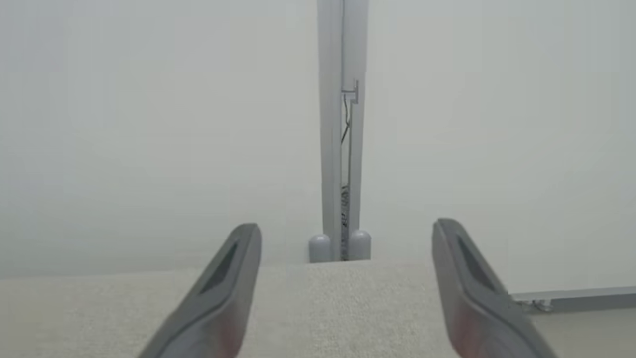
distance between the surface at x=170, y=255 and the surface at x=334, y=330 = 392 mm
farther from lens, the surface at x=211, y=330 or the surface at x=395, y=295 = The surface at x=395, y=295
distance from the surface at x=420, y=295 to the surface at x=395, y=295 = 25 mm
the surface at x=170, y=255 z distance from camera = 671 mm
